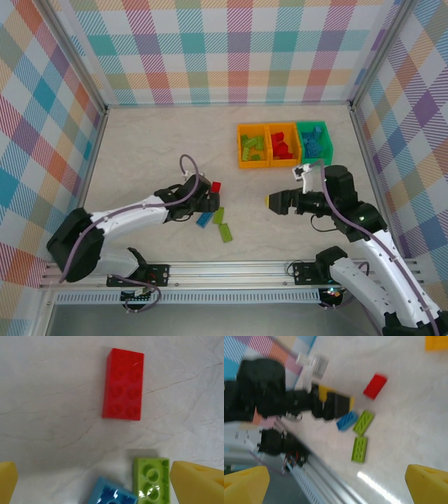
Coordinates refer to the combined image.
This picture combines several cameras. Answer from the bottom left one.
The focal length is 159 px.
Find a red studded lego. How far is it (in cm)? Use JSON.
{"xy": [123, 389], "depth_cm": 14.1}
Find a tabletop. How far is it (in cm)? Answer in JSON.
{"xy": [38, 373], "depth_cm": 14.8}
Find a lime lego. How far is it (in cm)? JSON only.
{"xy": [151, 483], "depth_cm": 14.6}
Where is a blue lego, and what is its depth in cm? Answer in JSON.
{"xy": [110, 499], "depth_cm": 12.5}
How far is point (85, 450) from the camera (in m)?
0.148
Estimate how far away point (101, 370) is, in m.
0.159
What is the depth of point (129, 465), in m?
0.154
